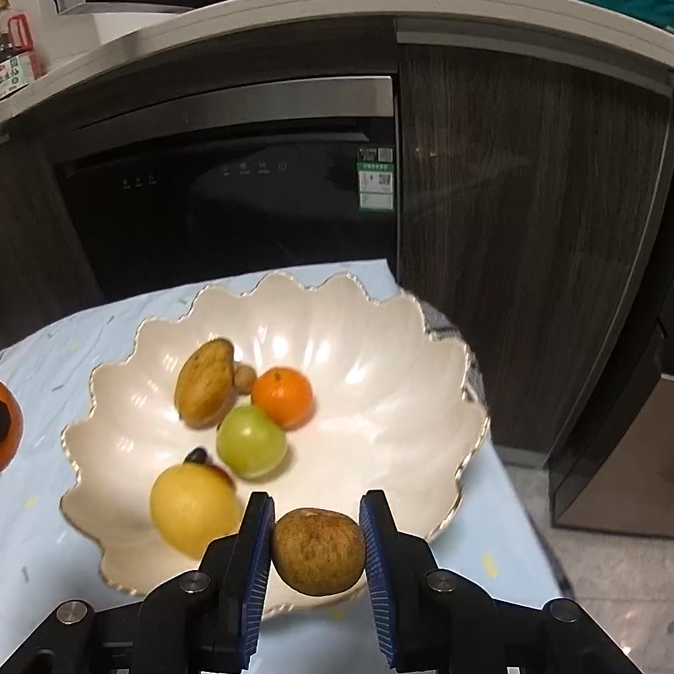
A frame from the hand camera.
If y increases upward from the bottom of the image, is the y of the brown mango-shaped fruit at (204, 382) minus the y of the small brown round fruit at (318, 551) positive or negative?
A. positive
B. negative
A
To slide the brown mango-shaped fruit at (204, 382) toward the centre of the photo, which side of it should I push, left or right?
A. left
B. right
A
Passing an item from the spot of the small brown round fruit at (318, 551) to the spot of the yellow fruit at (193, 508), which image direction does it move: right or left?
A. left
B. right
A
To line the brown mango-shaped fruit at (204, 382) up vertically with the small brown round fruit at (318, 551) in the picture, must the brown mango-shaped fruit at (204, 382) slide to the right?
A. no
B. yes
B
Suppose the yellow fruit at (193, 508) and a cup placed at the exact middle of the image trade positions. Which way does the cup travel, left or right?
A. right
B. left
B
